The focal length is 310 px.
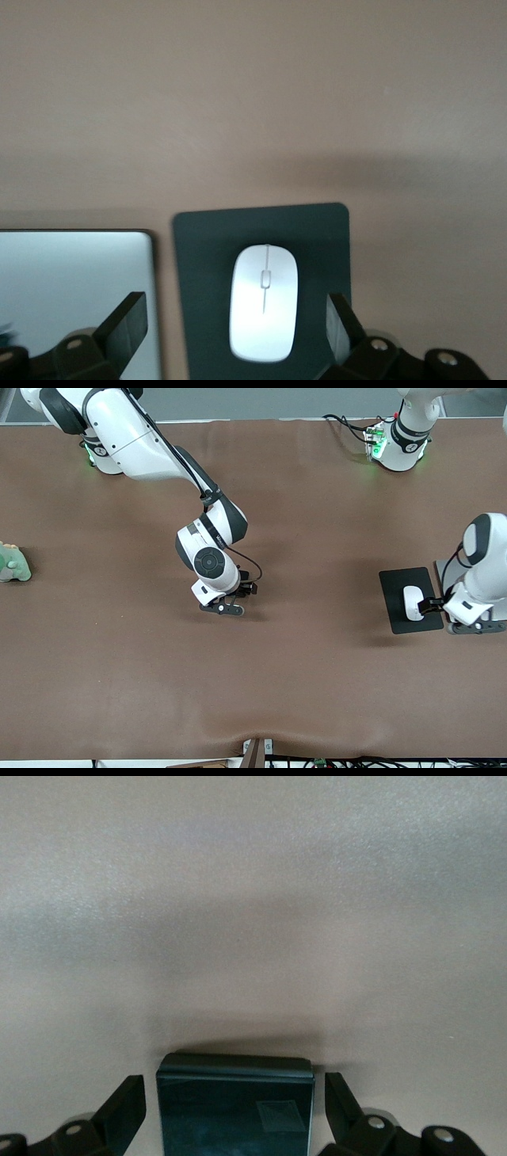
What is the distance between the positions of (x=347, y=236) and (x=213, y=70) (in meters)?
0.191

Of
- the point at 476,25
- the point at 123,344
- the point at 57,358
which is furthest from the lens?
the point at 476,25

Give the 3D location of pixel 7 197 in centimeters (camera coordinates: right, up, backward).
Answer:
(-23.3, -0.4, -28.5)

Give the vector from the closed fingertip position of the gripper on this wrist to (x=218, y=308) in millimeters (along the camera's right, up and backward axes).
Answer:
(-26, -48, -128)

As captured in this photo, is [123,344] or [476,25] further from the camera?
[476,25]

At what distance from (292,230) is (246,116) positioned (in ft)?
0.362

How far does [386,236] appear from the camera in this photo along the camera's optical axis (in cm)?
28.1

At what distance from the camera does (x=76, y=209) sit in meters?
0.284

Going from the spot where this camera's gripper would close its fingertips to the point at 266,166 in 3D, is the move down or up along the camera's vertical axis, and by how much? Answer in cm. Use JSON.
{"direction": "up", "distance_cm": 8.6}

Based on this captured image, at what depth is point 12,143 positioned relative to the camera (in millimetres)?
279

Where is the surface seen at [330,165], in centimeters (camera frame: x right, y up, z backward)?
(6.7, 2.5, -27.4)

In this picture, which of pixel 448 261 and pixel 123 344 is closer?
pixel 123 344

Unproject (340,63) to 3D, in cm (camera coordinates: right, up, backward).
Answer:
(7.3, 11.2, -26.4)

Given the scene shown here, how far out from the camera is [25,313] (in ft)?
0.949

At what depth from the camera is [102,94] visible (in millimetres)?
272

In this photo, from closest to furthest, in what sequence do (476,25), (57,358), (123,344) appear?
1. (57,358)
2. (123,344)
3. (476,25)

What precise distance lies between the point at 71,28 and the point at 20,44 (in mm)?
48

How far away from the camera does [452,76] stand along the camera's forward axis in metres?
0.263

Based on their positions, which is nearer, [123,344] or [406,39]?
[123,344]

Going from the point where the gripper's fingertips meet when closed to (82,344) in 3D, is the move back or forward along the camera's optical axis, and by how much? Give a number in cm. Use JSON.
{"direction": "back", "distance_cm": 6.0}

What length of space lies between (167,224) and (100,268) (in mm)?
73

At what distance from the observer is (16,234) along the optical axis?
280 millimetres

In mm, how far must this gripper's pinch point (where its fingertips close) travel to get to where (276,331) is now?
127

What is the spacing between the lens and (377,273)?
285mm

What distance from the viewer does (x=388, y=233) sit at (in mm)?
281

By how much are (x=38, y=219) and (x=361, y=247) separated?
0.303 meters

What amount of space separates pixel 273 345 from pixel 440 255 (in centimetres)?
17.4
